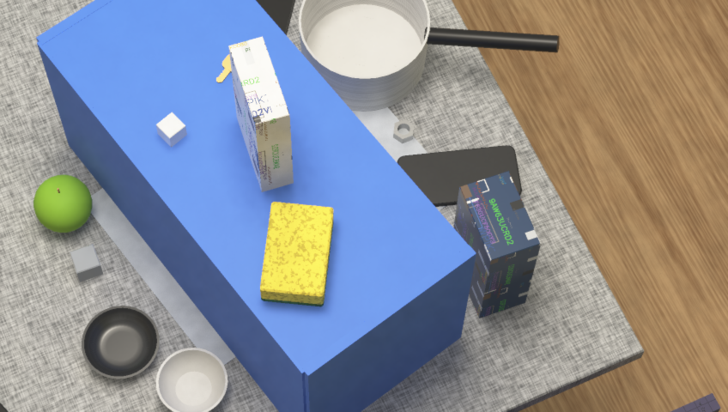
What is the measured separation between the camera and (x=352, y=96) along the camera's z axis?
229.0cm

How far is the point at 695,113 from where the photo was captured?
3323mm

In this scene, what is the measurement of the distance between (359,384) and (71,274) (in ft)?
1.379

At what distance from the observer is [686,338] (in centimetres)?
313.5

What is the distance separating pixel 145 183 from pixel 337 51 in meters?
0.451

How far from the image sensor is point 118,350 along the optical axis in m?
2.183

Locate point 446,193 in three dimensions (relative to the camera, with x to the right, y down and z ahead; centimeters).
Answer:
(10.7, -1.6, 227.1)

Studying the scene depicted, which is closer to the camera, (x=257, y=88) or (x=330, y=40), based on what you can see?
(x=257, y=88)

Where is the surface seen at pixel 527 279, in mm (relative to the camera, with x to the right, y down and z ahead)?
(199, 89, 2143)

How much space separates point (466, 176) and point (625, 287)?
972 millimetres

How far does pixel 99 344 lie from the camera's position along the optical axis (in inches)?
86.04

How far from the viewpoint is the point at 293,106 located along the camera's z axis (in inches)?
79.90

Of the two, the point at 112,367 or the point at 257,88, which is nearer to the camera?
the point at 257,88

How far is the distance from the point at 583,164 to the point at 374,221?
4.486 ft

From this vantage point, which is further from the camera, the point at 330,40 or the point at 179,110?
the point at 330,40

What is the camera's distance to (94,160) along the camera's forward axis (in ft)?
7.221

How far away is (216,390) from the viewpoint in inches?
84.87
